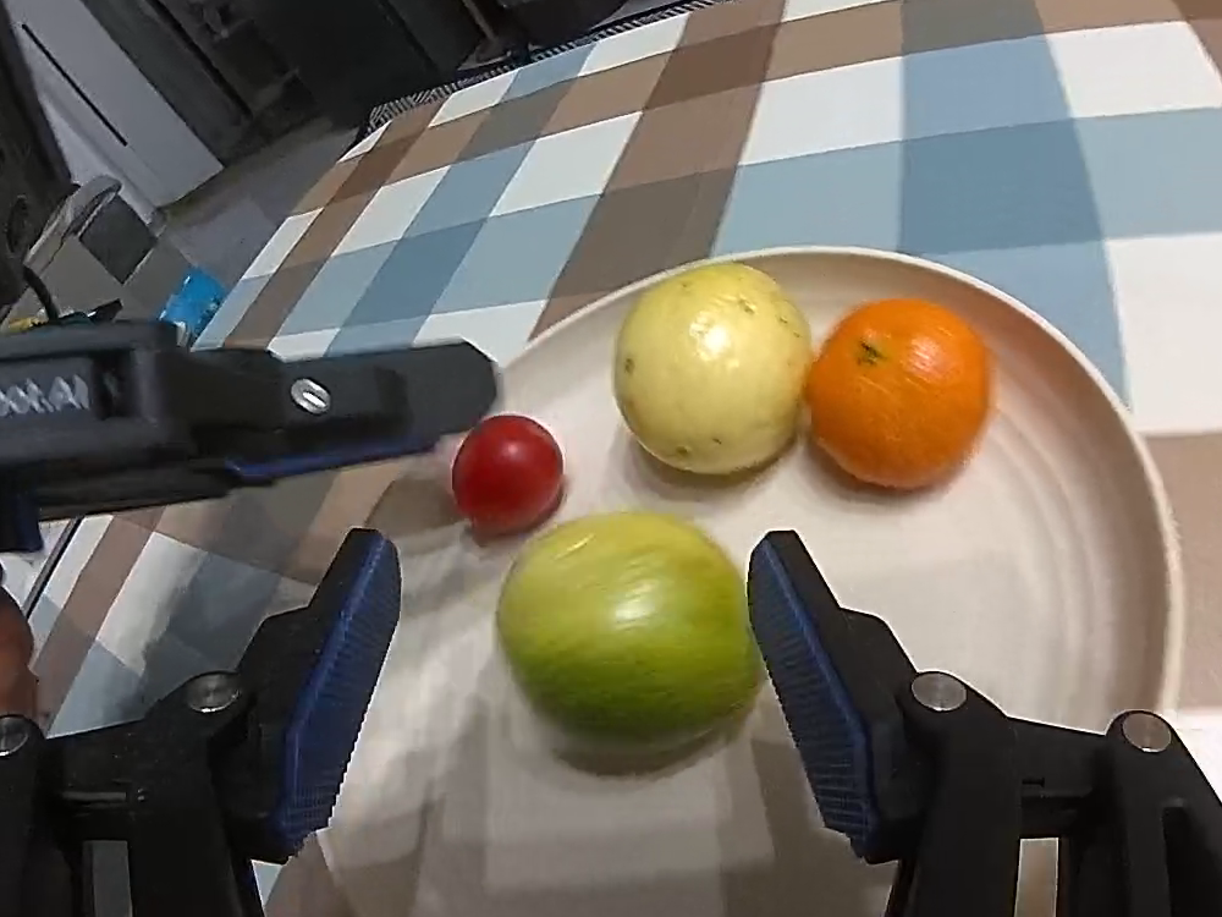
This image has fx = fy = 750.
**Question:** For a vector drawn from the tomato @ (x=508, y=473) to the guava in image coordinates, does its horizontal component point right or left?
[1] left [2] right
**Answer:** 2

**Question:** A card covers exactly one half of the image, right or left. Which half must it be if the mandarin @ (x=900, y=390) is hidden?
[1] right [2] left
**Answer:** 1

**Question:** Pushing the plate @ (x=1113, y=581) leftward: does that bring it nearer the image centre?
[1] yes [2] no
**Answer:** 1

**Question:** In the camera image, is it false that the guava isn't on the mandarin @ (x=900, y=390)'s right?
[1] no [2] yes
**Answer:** 1

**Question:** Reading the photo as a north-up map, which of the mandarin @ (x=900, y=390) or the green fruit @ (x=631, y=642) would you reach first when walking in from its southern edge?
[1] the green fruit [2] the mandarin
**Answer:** 1

